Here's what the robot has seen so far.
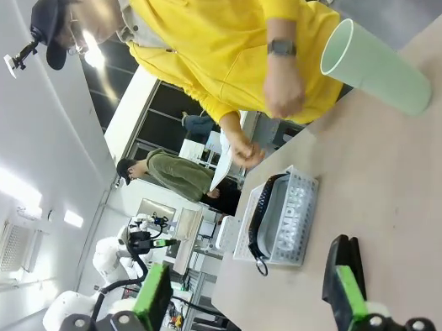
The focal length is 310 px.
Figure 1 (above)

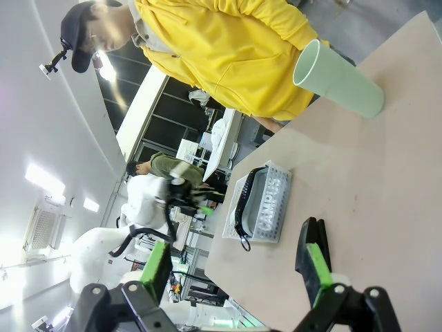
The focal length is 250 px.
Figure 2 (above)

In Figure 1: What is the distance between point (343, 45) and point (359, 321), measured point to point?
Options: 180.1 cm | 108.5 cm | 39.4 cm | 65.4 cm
39.4 cm
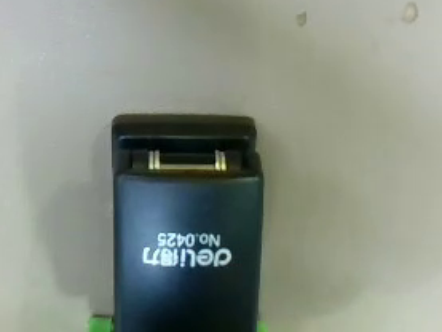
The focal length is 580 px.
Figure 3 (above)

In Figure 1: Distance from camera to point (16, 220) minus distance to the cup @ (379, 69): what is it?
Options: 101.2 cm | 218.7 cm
218.7 cm
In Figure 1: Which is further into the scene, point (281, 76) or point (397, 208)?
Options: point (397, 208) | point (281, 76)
point (281, 76)
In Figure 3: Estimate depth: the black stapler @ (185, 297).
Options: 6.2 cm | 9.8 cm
9.8 cm
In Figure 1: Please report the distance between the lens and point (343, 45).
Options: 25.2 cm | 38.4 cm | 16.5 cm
38.4 cm
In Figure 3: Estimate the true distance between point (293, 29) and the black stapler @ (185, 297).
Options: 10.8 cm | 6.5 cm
6.5 cm
